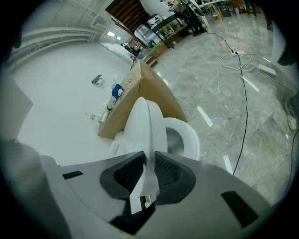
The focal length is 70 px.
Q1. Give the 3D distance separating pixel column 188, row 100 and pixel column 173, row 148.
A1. approximately 59.7 cm

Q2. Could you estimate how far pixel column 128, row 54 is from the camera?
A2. approximately 376.9 cm

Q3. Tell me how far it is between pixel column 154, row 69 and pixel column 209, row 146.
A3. approximately 217.9 cm

